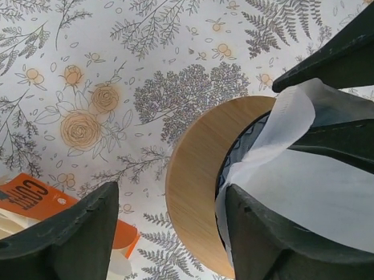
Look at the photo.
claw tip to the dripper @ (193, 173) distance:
4.6 centimeters.
